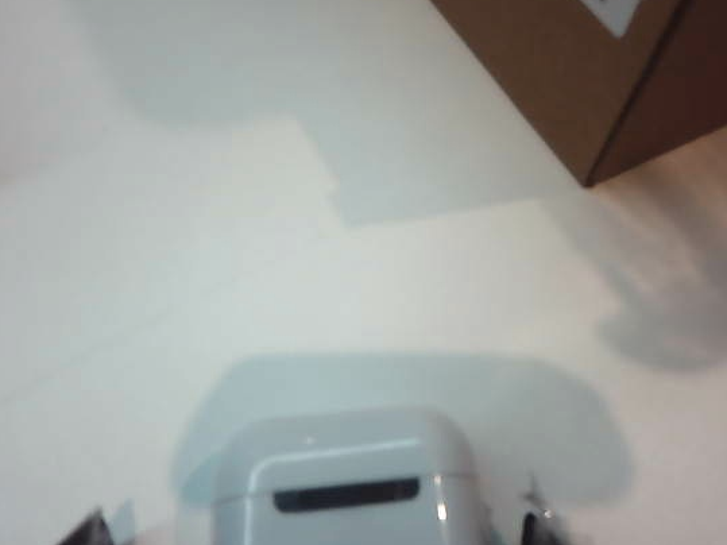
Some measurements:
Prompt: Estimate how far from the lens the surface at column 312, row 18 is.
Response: Around 17.4 centimeters.

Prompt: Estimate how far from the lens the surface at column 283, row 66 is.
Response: Around 16.5 centimeters.

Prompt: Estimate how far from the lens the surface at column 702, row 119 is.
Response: Around 14.8 centimeters.

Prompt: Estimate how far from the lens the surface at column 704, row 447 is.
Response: Around 11.9 centimeters.

